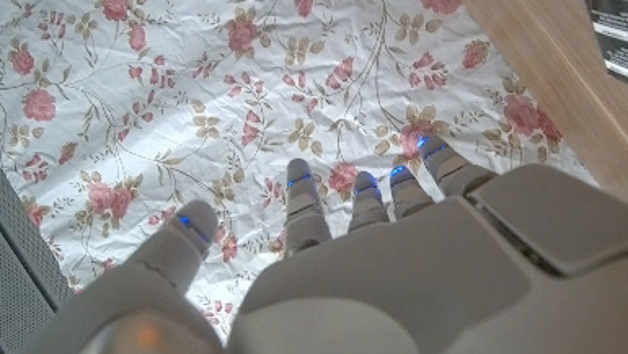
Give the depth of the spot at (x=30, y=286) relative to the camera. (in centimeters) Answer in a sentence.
In this image, the depth of the spot at (x=30, y=286) is roughly 139.4 cm.

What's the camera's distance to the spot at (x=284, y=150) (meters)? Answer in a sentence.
The spot at (x=284, y=150) has a depth from the camera of 0.592 m.

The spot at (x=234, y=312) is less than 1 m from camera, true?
yes

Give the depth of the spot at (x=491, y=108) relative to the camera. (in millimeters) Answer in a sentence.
Along the camera's viewing axis, the spot at (x=491, y=108) is 503 mm out.

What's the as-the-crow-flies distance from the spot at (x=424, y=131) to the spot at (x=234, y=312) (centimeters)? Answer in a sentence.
The distance from the spot at (x=424, y=131) to the spot at (x=234, y=312) is 40.9 cm.

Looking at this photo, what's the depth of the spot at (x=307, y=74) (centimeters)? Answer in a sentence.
Measured from the camera, the spot at (x=307, y=74) is 56.7 cm away.

